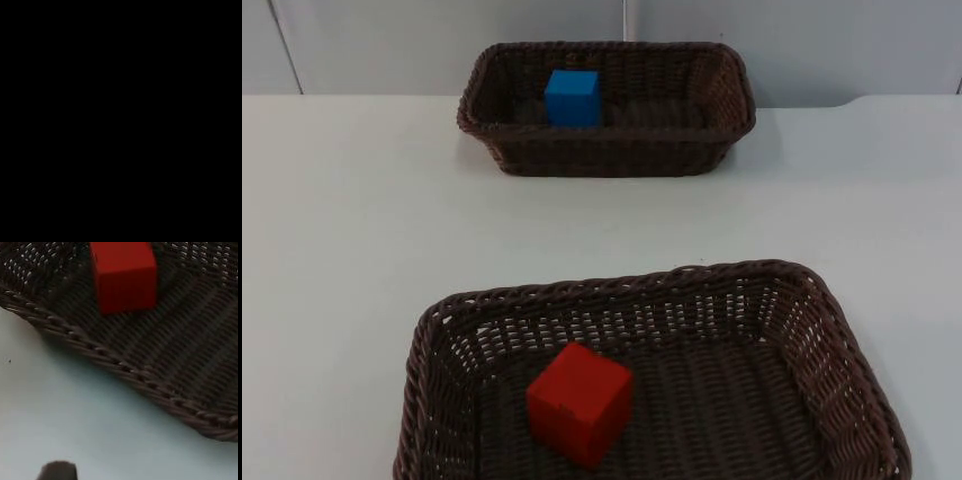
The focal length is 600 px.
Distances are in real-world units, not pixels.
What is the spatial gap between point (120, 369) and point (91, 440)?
0.063 meters

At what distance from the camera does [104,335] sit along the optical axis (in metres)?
0.512

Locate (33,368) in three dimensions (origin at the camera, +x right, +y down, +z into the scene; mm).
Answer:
(-72, 6, 505)

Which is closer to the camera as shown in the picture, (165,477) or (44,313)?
(165,477)

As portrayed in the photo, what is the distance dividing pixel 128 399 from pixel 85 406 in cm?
3.5

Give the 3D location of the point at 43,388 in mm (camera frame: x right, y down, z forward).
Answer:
(-62, 23, 490)

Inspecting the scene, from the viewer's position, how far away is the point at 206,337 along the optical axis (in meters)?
0.504

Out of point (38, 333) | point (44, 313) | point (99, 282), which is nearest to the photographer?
point (44, 313)

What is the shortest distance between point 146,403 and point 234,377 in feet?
0.235

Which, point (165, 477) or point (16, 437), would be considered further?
point (16, 437)

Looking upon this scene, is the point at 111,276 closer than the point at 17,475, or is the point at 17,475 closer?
the point at 17,475

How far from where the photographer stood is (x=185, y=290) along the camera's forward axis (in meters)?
0.541

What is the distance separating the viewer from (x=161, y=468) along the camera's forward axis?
0.438 meters

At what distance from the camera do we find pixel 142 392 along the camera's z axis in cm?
42.7

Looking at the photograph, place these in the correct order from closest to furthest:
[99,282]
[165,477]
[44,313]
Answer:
[165,477]
[44,313]
[99,282]

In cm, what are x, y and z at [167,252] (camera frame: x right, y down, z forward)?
(4.6, -10.3, 56.5)

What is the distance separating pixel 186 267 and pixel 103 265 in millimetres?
102

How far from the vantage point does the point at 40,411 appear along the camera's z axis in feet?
1.561

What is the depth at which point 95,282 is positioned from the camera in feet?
1.684

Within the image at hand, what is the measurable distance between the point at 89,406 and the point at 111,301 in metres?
0.096

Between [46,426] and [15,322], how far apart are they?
12.0 centimetres

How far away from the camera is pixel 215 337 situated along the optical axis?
503 mm

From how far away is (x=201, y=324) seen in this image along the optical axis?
514 millimetres
